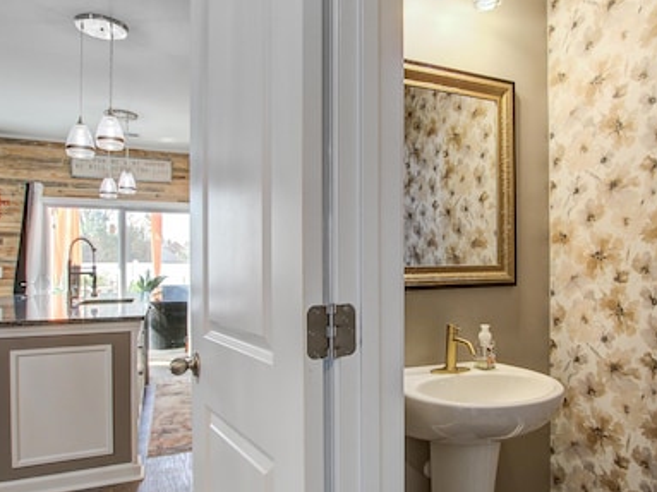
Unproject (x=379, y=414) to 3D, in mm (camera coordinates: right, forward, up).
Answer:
(89, 871, -284)

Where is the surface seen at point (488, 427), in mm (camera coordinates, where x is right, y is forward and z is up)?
(393, 1233, -448)

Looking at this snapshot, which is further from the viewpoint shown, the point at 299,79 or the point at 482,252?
the point at 482,252

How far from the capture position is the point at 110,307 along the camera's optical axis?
11.8 feet

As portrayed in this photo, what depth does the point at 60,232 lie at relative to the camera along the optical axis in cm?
644

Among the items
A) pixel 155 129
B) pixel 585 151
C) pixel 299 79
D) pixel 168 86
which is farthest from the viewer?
pixel 155 129

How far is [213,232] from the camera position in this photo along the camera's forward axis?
1330 millimetres

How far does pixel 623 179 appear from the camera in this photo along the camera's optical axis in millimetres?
1556

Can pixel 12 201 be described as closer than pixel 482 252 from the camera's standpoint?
No

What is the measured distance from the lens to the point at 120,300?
15.4ft

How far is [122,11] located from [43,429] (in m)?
2.23

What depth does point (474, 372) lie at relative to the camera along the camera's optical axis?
1.57 meters

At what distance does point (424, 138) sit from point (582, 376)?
985mm

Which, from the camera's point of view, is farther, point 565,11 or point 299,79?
point 565,11

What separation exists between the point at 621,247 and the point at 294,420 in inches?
48.5

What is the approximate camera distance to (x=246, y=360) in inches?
43.2

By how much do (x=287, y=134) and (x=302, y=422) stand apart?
475mm

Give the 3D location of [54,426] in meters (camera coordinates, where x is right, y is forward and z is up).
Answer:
(-1.39, 2.90, -0.93)

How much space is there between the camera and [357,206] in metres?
0.87

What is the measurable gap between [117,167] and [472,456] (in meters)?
5.82

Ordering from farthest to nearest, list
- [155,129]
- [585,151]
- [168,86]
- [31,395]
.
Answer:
[155,129]
[168,86]
[31,395]
[585,151]

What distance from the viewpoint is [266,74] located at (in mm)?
1033

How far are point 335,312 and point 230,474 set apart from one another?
569mm
